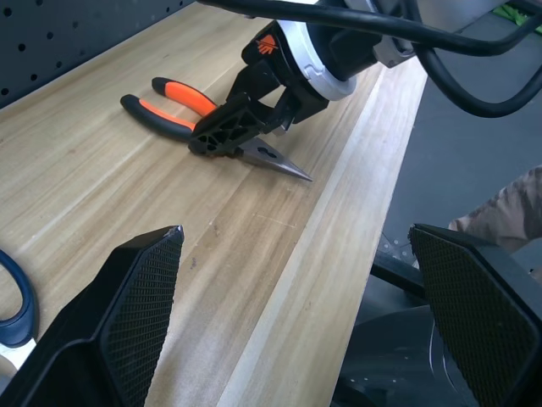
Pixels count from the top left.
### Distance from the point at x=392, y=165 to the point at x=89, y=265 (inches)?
Around 9.9 inches, point to point.

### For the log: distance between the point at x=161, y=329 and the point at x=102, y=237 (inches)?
That's roughly 5.7 inches.

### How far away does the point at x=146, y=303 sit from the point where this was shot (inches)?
It's about 2.9 inches away.

